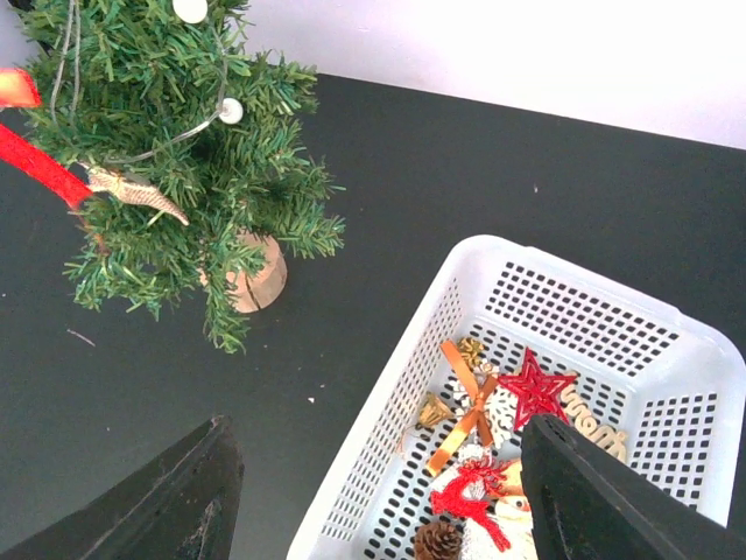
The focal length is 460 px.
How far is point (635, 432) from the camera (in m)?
0.437
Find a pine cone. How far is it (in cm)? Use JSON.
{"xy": [437, 540], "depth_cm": 37.5}
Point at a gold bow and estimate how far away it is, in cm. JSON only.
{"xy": [474, 407], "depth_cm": 43.7}
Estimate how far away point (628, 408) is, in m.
0.455
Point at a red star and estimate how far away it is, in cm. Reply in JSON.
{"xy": [537, 387], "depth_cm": 45.9}
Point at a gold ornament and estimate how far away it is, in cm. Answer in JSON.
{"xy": [138, 191], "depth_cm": 26.2}
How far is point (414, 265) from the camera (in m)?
0.545
